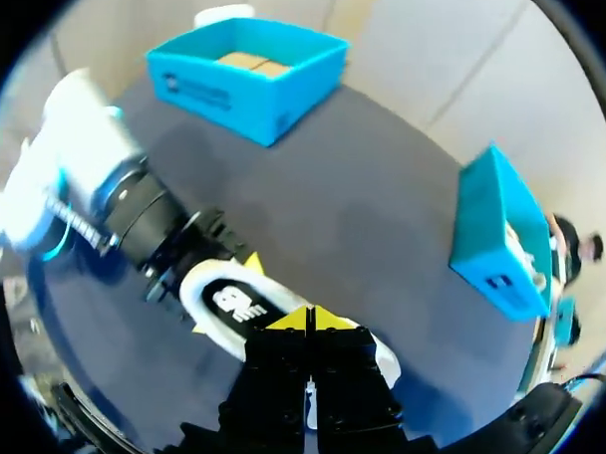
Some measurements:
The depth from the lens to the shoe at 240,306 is 8.7 in.
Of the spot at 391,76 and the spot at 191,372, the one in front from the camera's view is the spot at 191,372.
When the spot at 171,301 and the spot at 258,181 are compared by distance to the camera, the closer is the spot at 171,301.
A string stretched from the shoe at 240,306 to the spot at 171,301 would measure 3.2 in.
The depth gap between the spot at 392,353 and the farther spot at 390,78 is 35.9 in.
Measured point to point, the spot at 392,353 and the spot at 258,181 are 12.6 in apart.
